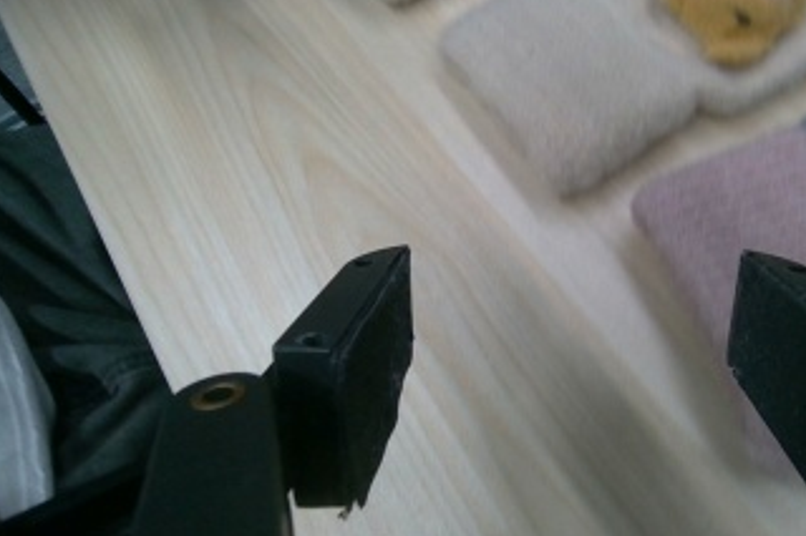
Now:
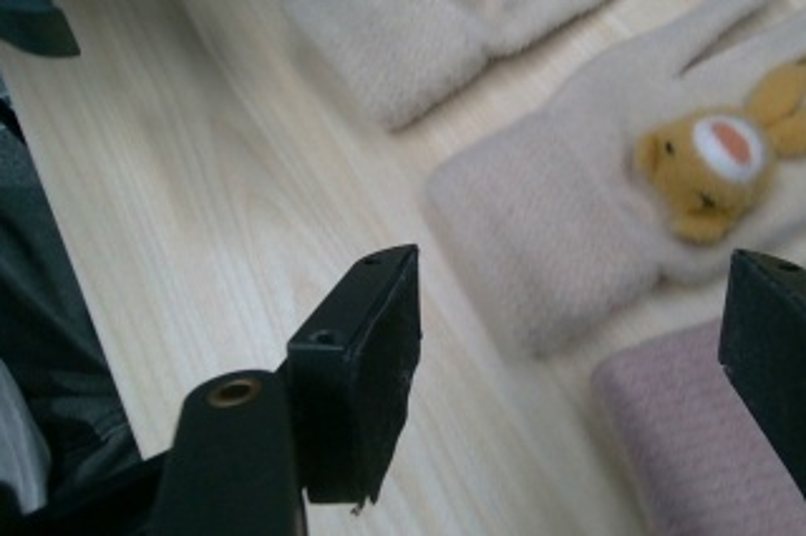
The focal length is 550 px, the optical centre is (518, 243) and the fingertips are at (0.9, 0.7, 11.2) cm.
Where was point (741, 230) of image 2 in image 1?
[782, 50]
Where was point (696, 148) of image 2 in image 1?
out of view
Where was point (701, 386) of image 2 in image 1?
[756, 196]
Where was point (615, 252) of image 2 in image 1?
[648, 81]
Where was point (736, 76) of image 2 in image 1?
out of view
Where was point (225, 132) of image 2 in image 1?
[223, 24]
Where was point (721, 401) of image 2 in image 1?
[780, 210]
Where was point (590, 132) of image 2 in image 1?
out of view
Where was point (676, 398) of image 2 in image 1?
[729, 210]
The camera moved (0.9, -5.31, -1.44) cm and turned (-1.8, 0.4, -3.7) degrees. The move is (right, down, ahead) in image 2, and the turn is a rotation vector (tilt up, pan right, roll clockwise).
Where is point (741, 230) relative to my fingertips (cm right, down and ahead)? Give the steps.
In image 1: (782, 50)
Lens distortion: small
With the camera's turn undone = (782, 50) rotated by (1.8, -0.4, 3.7) degrees = (793, 49)
Parallax in y = 49 - 230 = -181 px
Pixels from centre = 49 - 243 = -194 px
Depth = (focal length × move down - pixels from centre × move ahead) / parallax = (550 × (-5.31) - (-194) × (-1.44)) / (-181) = (-2920.5 - 279.36) / (-181) = -3199.86 / (-181) = 17.7 cm
Right of the camera = (x - centre x) × depth / focal length = (741 - 518) × 17.7 / 550 = 7.2 cm
Down from the camera = (y - centre y) × depth / focal length = (230 - 243) × 17.7 / 550 = -0.4 cm
From the fingertips = (right, down, depth) - fingertips = (7.2, -0.4, 17.7) - (0.9, 0.7, 11.2) = (6.3, -1.1, 6.5) cm
Would the fingertips close on that exact spot? no
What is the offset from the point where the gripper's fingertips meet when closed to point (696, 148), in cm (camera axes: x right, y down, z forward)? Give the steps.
In image 1: out of view, so can't triangulate
Estimated depth ≈ 17.0 cm
Right of the camera = (x - centre x) × depth / focal length = (696 - 518) × 17.0 / 550 = 5.5 cm
Down from the camera = (y - centre y) × depth / focal length = (148 - 243) × 17.0 / 550 = -2.9 cm
From the fingertips = (right, down, depth) - fingertips = (5.5, -2.9, 17.0) - (0.9, 0.7, 11.2) = (4.6, -3.6, 5.8) cm
Would the fingertips close on that exact spot? no
